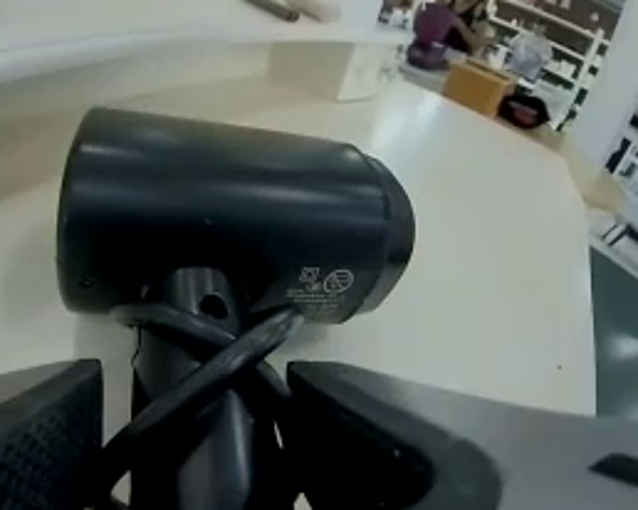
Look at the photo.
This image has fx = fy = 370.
**Point (438, 325) farther than point (18, 342) by (inches)? No need to be exact.**
~4 inches

**Give me the range from the camera to point (206, 335). Answer in inches. No need to be exact.**
~4 inches

**From the viewpoint of this shot, is point (416, 73) under 40 inches away?**
no

**What's the distance to point (379, 154) from the camera position (inches)? No need to be exact.**
~13 inches

**In this picture, how far from the camera is point (394, 243) (inches)? No need to be exact.**
~5 inches

**Tell me the distance from the viewpoint to point (273, 23). Answer in inches. No need to be exact.**
~10 inches

**How far is point (206, 335) to point (379, 154) (inches)? No need to be exact.**
~11 inches

